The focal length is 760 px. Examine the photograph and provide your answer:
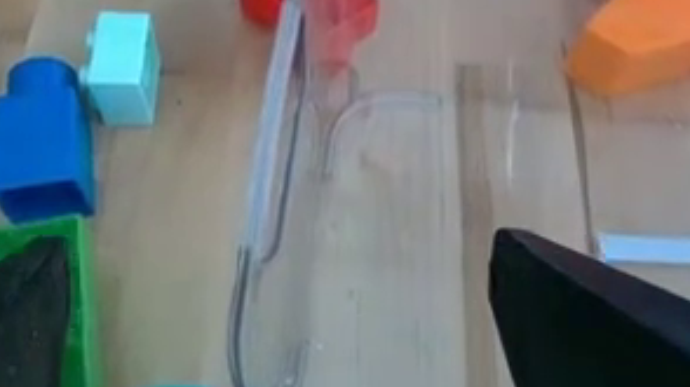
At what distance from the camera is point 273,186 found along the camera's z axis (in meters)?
0.18

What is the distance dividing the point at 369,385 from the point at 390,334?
0.062ft

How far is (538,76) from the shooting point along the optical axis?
1.035 ft

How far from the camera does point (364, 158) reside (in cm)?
29.4

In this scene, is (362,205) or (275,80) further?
(362,205)

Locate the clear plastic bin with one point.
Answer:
(538,151)

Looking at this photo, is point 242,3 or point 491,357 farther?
point 242,3

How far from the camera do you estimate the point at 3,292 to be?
3.20 inches

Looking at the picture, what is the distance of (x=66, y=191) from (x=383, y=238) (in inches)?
4.46

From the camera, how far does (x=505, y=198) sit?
0.29 m

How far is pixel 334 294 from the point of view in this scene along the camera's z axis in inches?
10.66

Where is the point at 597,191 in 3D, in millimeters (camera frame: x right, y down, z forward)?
(90, -2, 296)

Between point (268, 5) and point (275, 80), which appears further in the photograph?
point (268, 5)

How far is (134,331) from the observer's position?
0.850 feet

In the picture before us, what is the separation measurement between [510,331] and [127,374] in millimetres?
180

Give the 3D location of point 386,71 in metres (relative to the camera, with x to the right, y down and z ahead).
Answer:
(0.015, -0.049, 0.312)

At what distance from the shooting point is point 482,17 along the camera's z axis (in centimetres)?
29.6

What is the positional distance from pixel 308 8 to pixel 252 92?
0.10 meters
